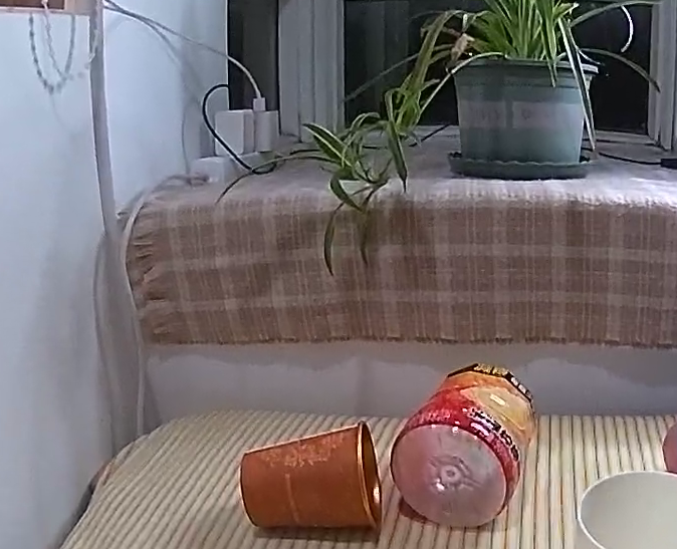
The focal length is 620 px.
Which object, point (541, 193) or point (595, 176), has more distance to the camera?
Point (595, 176).
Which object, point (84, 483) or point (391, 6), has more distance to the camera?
Point (391, 6).
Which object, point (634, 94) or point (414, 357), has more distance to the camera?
Point (634, 94).
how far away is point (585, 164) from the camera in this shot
Approx. 22.4 in.
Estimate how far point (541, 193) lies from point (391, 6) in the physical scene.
Approx. 34.5 in.
